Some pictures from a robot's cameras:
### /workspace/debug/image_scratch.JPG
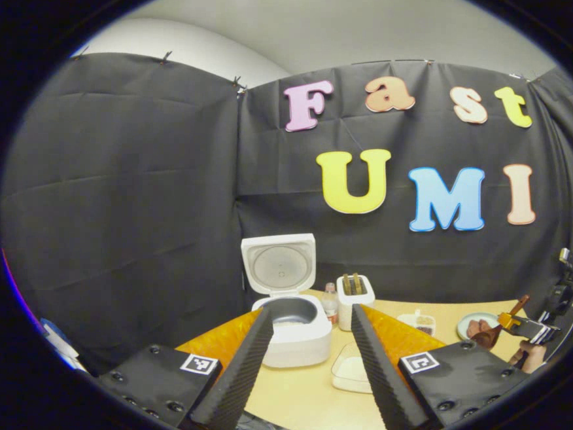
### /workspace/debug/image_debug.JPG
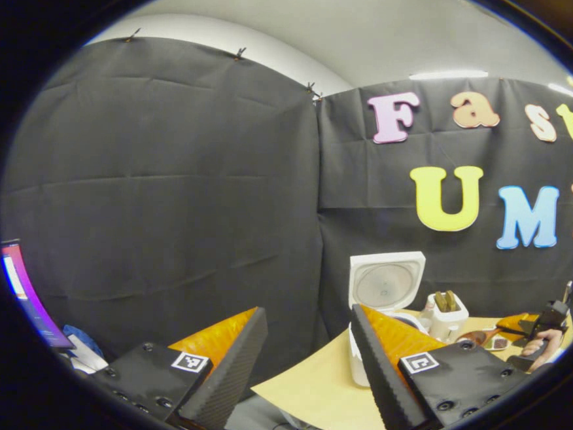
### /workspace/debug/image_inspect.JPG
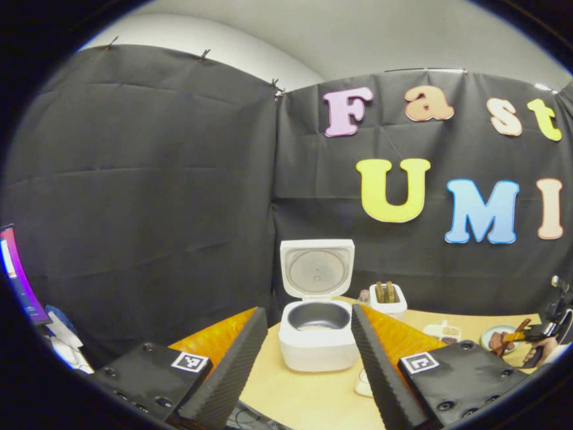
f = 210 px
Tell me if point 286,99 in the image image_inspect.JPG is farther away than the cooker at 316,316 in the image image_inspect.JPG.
yes
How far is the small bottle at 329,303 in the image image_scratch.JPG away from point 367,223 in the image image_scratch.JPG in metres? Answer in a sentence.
The distance is about 0.453 m.
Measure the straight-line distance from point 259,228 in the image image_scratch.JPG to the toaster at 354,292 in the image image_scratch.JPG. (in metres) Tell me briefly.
Straight line: 0.696 m.
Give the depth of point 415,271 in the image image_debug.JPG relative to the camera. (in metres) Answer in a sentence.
It's 0.581 m away.
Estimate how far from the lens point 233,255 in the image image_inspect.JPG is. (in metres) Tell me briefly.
1.058 m.
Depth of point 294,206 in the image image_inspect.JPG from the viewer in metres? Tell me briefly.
Maybe 1.202 m.
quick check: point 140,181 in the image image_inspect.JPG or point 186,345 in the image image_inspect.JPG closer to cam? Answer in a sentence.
The closer one is point 186,345 in the image image_inspect.JPG.
